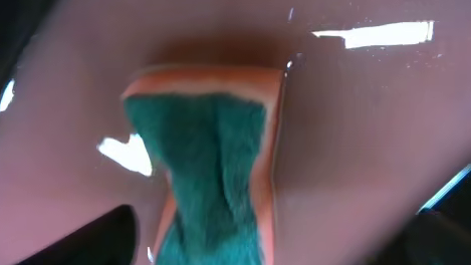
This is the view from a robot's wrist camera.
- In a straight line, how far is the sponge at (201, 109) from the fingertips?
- Close to 40 millimetres.
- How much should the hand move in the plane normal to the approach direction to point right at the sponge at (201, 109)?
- It's 22 millimetres left and 26 millimetres up.
